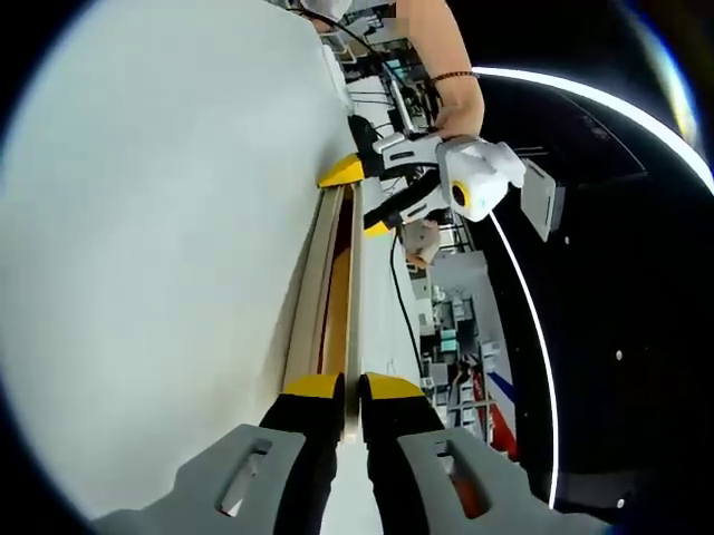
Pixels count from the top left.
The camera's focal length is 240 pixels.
depth gap the spot at pixel column 395, row 146 vs the spot at pixel column 166, row 266 = 13.1 centimetres
depth gap the spot at pixel column 459, row 365 vs the spot at pixel column 450, row 93 = 370.4 centimetres
depth gap the spot at pixel column 450, row 382 vs the spot at pixel column 233, row 117 = 369.3 centimetres
range to the spot at pixel column 233, row 213 = 11.6 centimetres
3D dist the spot at pixel column 233, row 117 to the spot at pixel column 395, row 146 = 14.9 centimetres
range the spot at pixel column 166, row 266 to the spot at pixel column 450, row 382 = 473.6 centimetres
d(the spot at pixel column 459, row 365, the spot at pixel column 450, row 93) = 466.1 centimetres
